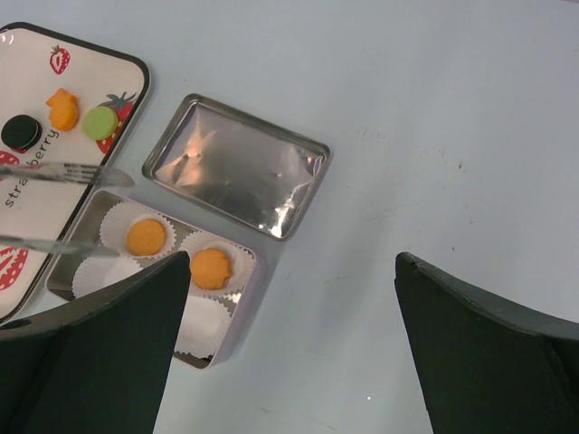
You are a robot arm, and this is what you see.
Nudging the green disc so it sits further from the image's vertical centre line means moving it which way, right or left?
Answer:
left
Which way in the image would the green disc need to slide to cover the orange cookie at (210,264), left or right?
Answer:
right
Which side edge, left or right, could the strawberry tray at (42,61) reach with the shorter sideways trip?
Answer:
left
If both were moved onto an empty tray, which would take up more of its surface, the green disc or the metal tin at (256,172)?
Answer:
the metal tin
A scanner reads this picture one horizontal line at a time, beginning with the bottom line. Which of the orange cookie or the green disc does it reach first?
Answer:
the orange cookie
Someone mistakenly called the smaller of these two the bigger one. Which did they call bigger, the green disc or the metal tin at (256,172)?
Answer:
the green disc
